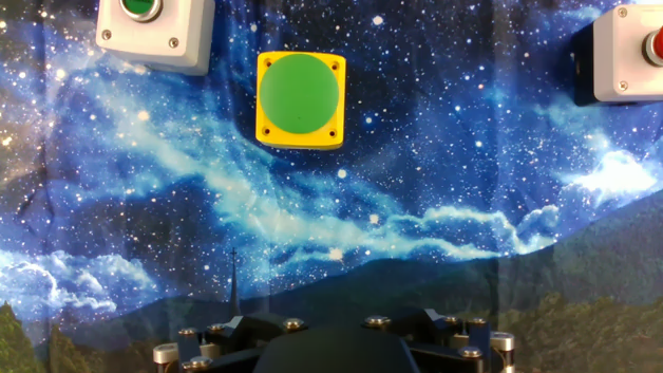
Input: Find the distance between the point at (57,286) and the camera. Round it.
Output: About 0.44m.
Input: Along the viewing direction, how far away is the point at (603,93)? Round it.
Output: About 0.39m.
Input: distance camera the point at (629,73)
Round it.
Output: About 0.38m.
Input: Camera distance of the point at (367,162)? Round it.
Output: About 0.44m.
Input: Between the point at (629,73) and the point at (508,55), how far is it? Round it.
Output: About 0.10m.
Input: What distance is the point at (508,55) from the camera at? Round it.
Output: About 0.44m.
